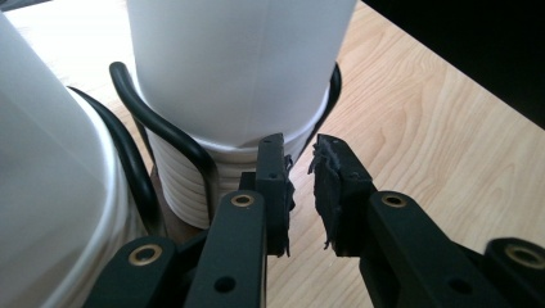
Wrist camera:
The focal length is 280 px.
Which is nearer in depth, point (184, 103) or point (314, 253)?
That would be point (184, 103).
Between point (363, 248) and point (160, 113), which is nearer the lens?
Point (363, 248) is nearer.
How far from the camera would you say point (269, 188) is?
About 76 mm.
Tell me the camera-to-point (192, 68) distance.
Around 84 mm.
